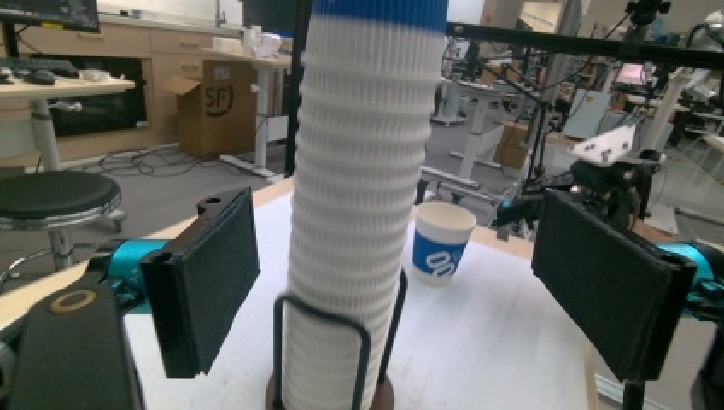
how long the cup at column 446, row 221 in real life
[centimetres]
Around 11.0 cm.
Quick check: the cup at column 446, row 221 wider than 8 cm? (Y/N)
N.
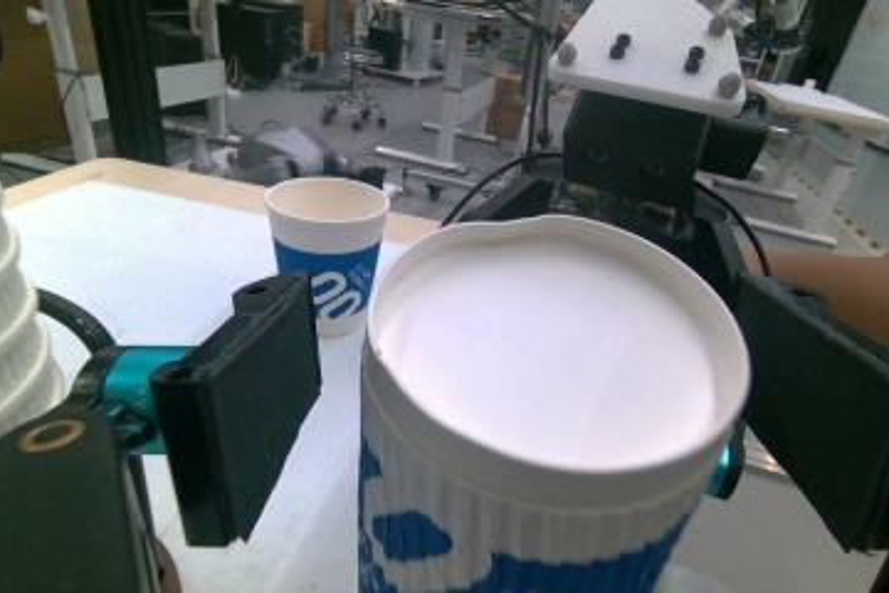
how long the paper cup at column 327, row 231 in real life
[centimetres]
Around 11.0 cm.
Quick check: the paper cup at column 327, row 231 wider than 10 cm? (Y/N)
N.
